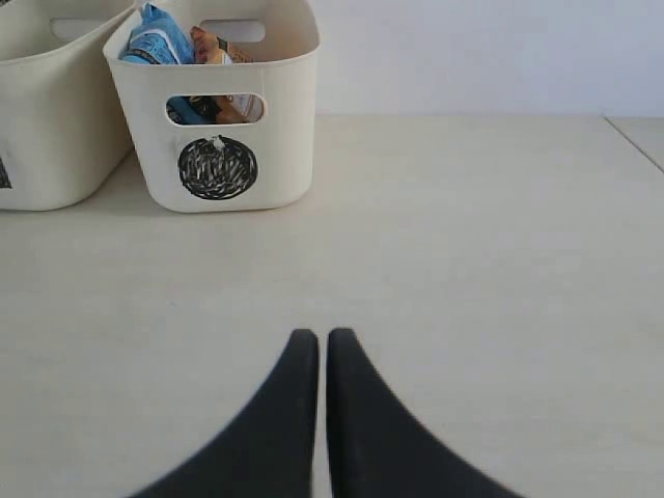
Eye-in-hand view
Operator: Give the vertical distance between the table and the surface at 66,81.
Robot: 11.8 centimetres
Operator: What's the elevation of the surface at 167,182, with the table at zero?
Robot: 3.5 centimetres
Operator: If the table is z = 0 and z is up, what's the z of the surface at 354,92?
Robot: 3.2 centimetres
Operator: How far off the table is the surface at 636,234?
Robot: 0.0 centimetres
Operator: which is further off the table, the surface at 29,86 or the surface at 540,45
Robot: the surface at 29,86
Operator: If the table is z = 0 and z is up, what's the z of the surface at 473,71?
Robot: 5.9 centimetres
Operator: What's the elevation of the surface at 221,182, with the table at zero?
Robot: 3.6 centimetres
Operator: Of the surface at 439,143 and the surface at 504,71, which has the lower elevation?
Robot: the surface at 439,143
